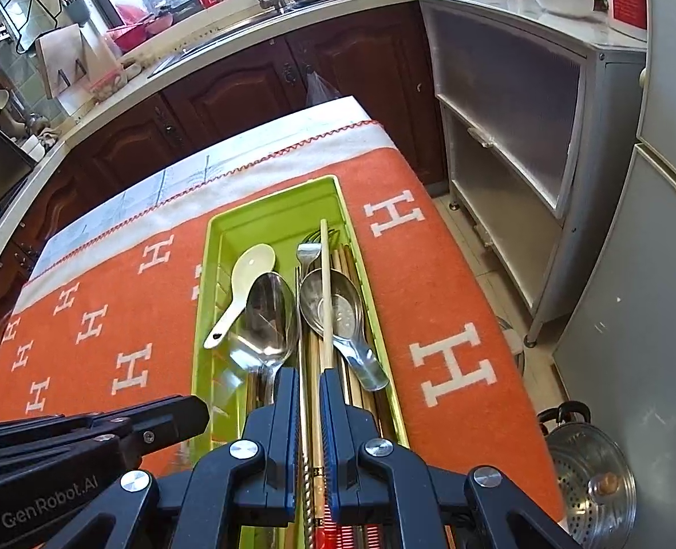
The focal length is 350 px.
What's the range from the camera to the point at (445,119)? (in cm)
96.6 cm.

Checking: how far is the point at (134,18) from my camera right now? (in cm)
103.6 cm.

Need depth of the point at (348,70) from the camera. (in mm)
867 mm.

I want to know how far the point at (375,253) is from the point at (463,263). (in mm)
72 mm.

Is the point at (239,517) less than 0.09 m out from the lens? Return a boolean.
True

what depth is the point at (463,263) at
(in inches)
10.2 in.

